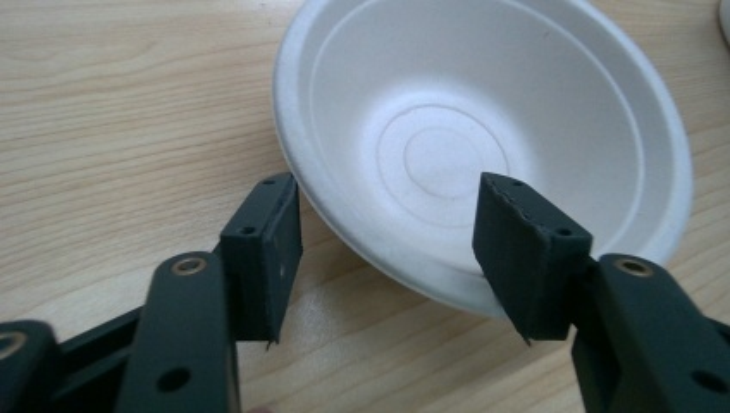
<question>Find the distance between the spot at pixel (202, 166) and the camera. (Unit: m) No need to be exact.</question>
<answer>0.14 meters</answer>
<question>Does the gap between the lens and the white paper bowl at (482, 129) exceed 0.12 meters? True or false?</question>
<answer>True</answer>
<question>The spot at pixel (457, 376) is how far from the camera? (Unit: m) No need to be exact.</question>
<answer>0.12 meters</answer>
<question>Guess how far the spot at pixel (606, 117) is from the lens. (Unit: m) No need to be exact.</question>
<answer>0.14 meters</answer>
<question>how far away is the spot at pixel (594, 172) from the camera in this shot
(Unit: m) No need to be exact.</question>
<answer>0.14 meters</answer>
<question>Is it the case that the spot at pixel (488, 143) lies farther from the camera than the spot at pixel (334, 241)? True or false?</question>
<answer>True</answer>
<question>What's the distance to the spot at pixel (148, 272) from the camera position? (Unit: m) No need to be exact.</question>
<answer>0.12 meters</answer>
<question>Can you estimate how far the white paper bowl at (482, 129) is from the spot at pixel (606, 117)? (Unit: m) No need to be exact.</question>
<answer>0.05 meters</answer>
